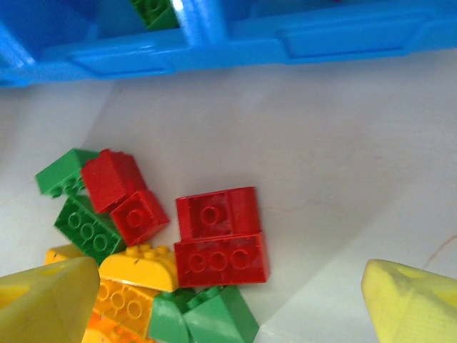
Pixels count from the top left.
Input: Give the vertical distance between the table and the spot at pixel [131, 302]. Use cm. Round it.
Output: It's 2 centimeters up.
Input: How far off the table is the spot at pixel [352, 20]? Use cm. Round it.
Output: Its height is 6 centimeters.
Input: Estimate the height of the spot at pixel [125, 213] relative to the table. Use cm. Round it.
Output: Its height is 2 centimeters.
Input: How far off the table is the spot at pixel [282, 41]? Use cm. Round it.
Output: It's 5 centimeters up.
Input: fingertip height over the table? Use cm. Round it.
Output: The tips are 11 centimeters up.
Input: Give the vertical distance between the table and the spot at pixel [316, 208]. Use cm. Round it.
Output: Its height is 0 centimeters.
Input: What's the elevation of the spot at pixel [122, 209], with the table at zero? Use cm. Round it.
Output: Its height is 2 centimeters.
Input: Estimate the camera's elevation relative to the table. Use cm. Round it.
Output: It's 21 centimeters up.
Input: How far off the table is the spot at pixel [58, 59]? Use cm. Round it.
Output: It's 6 centimeters up.
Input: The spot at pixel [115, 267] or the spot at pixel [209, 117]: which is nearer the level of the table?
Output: The spot at pixel [209, 117] is lower.
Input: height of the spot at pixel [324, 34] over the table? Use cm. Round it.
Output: Its height is 5 centimeters.
